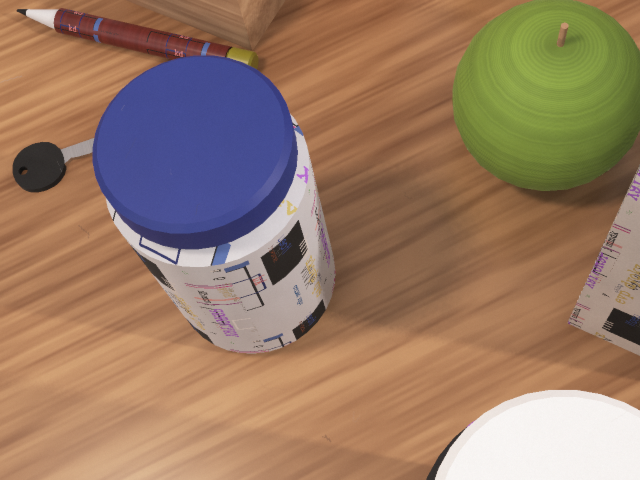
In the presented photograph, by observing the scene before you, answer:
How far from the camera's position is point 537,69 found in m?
0.305

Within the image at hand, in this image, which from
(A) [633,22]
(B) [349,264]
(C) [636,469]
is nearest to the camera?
(C) [636,469]

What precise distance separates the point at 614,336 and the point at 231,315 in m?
0.138

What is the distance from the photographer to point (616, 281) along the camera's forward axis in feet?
0.928

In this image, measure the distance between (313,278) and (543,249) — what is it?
0.321 feet

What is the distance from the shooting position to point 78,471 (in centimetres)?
33.1

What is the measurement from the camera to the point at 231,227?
0.799 ft

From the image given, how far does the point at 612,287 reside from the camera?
288mm

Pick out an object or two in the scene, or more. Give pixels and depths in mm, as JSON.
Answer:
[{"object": "key", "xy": [46, 164], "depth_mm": 383}]

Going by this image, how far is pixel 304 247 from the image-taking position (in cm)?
28.2

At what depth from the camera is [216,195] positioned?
0.794 ft

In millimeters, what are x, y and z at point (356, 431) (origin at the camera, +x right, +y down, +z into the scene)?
(13, 70, 327)

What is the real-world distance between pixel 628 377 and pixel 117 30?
25.7 centimetres

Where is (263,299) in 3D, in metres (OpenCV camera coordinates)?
(-0.018, 0.019, 0.289)

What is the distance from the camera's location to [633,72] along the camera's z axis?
310mm

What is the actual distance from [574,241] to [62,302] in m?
0.204

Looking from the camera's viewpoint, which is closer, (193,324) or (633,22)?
(193,324)

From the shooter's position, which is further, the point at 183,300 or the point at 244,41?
the point at 244,41
